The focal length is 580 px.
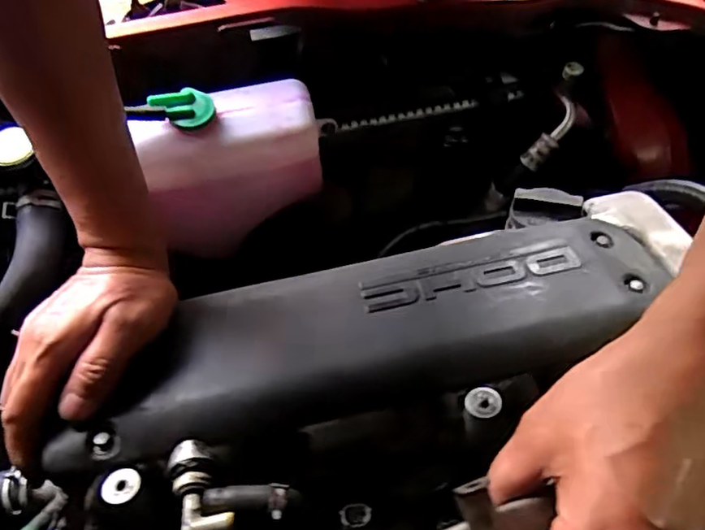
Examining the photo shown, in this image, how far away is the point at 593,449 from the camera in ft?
0.768

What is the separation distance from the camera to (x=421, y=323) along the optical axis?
0.366 metres

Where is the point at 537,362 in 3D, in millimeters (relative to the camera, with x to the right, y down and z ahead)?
(110, 58, 344)

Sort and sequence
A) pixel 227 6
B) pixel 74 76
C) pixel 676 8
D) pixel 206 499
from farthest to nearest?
pixel 227 6 → pixel 676 8 → pixel 74 76 → pixel 206 499

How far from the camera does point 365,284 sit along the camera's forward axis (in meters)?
0.387

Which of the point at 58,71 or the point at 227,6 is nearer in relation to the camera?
the point at 58,71

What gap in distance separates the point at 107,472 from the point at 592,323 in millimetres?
293

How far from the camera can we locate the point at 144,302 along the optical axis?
35.1 centimetres

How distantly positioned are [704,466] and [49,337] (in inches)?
13.22

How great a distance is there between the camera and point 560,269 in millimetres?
380

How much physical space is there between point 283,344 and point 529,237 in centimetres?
19.0

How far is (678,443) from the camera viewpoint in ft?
0.755

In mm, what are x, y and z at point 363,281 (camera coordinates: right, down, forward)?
(7, 11, 388)

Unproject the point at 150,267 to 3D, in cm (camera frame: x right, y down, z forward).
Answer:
(-13.2, 0.2, 37.7)

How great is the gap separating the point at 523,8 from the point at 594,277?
1.039 ft

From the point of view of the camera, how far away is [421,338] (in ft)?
1.185

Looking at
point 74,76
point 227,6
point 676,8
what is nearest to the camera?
point 74,76

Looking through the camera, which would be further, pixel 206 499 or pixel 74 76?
pixel 74 76

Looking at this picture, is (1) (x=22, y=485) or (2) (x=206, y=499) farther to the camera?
(1) (x=22, y=485)

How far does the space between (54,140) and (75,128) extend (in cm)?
1.4

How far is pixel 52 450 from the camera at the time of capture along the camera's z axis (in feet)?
1.083

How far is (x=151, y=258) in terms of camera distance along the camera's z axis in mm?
379

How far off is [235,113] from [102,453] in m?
0.302
